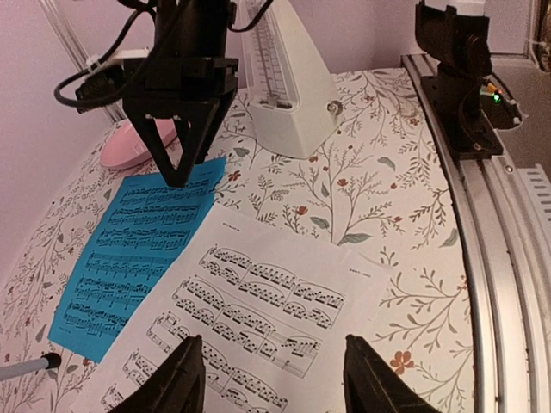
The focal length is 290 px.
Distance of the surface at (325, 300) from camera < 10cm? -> No
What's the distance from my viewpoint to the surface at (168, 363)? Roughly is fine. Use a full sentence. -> The surface at (168, 363) appears at a camera distance of 7cm.
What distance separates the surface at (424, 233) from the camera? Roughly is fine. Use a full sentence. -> Measured from the camera, the surface at (424, 233) is 25cm away.
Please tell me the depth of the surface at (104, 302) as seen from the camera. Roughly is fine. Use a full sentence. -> The range from the camera to the surface at (104, 302) is 30cm.
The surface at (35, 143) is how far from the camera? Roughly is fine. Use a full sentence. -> In this image, the depth of the surface at (35, 143) is roughly 50cm.
